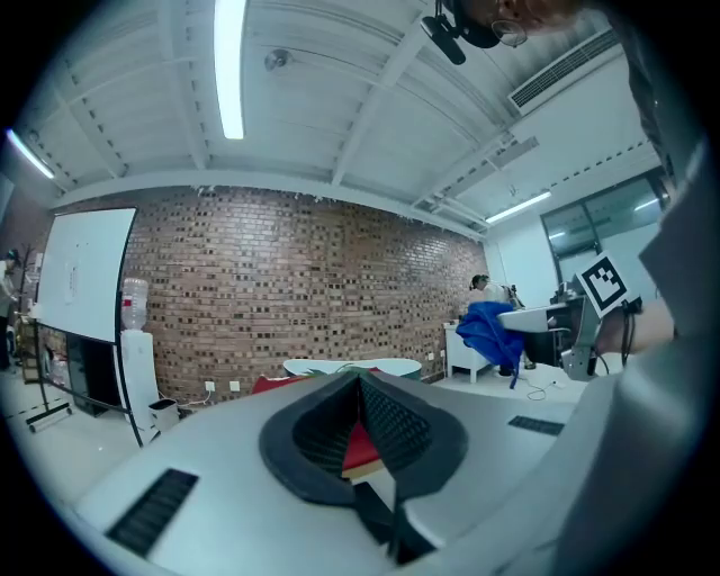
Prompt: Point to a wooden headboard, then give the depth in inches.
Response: Not found

Prompt: Where in the image do you see any cloth, and how far from the camera (in inches)?
Response: x=493, y=333, 9.4 inches

